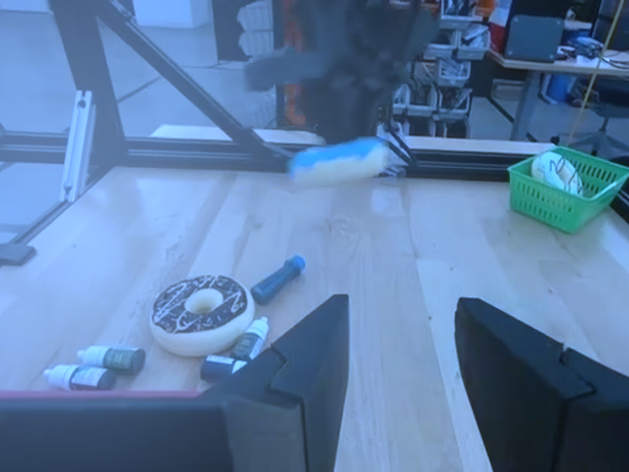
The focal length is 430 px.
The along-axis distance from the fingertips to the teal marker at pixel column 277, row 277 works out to 10.5 inches.
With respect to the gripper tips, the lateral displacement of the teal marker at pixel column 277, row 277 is 3.5 inches left.
